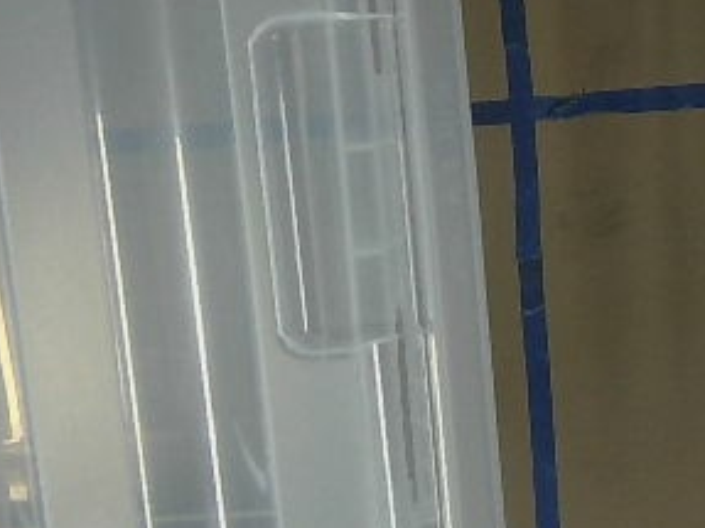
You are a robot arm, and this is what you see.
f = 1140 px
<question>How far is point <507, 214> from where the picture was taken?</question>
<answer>Roughly 47.1 cm from the viewpoint.</answer>
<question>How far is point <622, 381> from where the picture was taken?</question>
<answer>Roughly 48.1 cm from the viewpoint.</answer>
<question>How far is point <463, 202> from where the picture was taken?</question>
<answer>Roughly 32.3 cm from the viewpoint.</answer>
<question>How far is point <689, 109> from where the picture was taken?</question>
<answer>Roughly 45.5 cm from the viewpoint.</answer>
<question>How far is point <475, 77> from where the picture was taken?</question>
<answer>Roughly 46.2 cm from the viewpoint.</answer>
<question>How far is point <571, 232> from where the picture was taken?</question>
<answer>Roughly 47.0 cm from the viewpoint.</answer>
